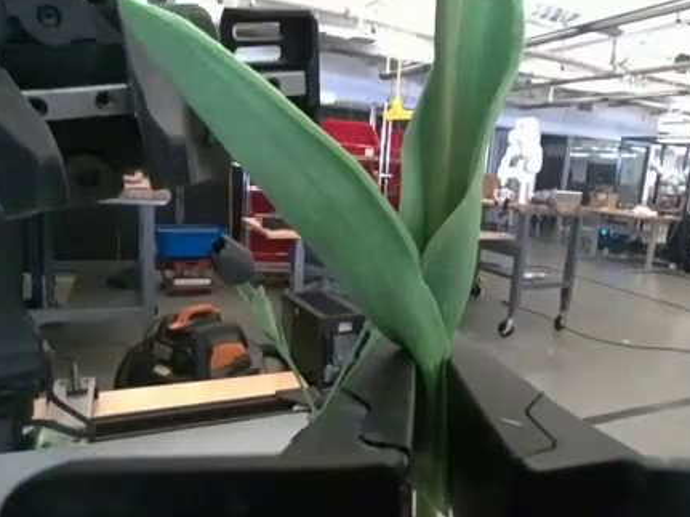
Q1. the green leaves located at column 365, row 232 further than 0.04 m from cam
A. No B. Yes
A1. B.

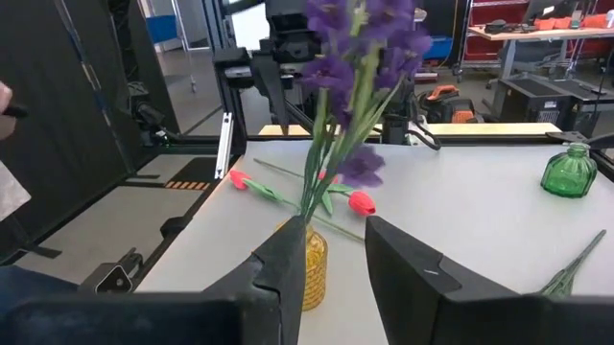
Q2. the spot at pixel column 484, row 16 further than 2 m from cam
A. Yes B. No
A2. A.

